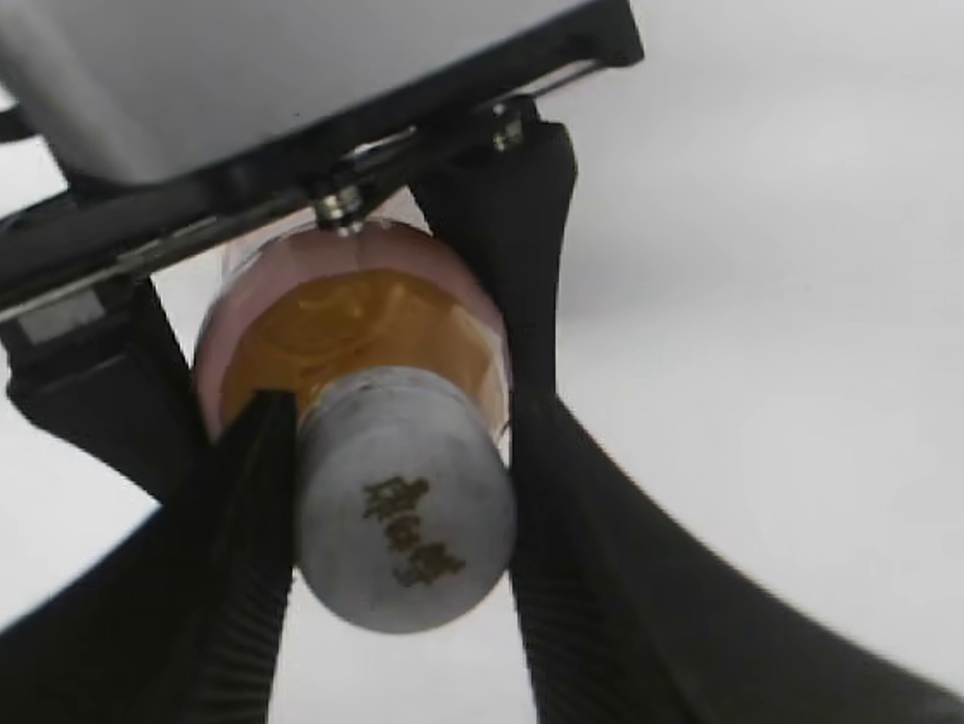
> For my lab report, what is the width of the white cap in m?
0.025 meters.
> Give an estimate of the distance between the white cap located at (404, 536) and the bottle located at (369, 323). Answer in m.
0.043 meters.
